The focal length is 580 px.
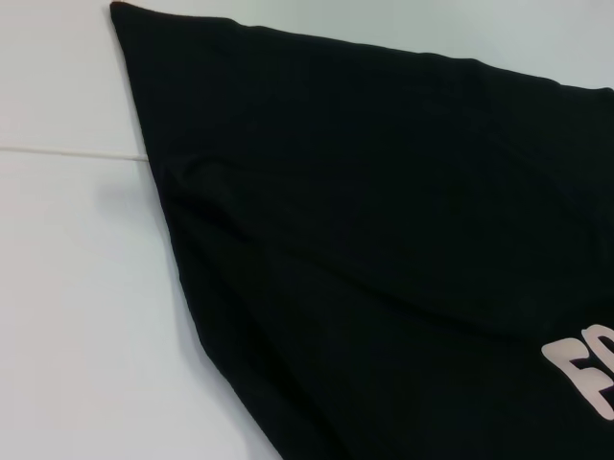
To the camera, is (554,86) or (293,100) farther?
(554,86)

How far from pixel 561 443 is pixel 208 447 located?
0.17 meters

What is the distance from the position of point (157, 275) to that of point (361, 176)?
0.497 feet

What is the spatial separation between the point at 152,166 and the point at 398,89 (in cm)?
22.4

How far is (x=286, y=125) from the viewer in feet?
1.21

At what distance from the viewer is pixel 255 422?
0.23 metres

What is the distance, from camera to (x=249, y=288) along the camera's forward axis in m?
0.26

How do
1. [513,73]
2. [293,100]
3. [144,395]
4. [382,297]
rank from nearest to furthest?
[144,395], [382,297], [293,100], [513,73]

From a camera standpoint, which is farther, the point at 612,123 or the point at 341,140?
the point at 612,123

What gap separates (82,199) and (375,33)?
343 mm

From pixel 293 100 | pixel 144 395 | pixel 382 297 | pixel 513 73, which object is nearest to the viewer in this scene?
pixel 144 395

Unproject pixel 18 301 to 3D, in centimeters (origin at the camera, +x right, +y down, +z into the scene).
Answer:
(-10.8, 2.6, 22.6)

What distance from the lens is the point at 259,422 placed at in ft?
0.75

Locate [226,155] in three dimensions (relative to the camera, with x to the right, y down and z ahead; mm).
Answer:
(-41, -43, 326)

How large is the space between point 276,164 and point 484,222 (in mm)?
137

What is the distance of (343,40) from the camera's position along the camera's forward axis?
1.597 feet

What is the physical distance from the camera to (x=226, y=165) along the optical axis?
0.32 m

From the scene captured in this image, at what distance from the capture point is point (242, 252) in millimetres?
277

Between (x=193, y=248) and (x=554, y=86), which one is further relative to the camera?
(x=554, y=86)

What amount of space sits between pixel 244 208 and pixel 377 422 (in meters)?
0.12

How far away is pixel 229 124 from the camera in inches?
13.75

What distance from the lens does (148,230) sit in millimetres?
273

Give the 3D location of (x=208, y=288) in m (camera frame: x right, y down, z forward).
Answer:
(-0.041, 0.025, 0.260)
